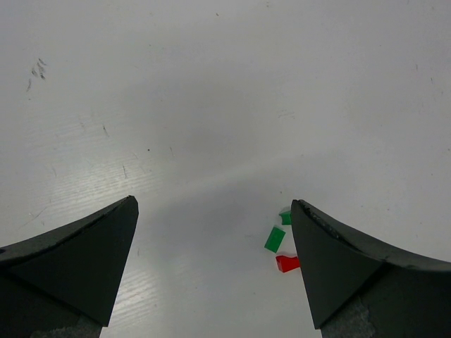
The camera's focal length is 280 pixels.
### How deep is the green brick @ x=276, y=236 relative to the fingertips, in the gripper's pointing direction?
4 inches.

### How far do I shift left or right to line up with the green brick @ x=276, y=236?
3 inches right.

